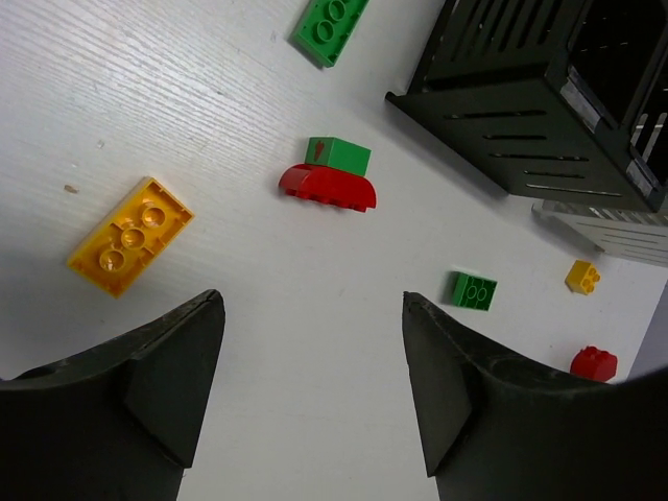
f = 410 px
Query: A curtain drawn across the picture starting from the right side would cover which first, the yellow lego at pixel (149, 218) or the red lego at pixel (332, 187)?
Options: the red lego | the yellow lego
Result: the red lego
Query: Poking the yellow lego at pixel (149, 218) so it drifts toward the red lego at pixel (332, 187): left or right side, as the camera sees it?
Options: left | right
Result: left
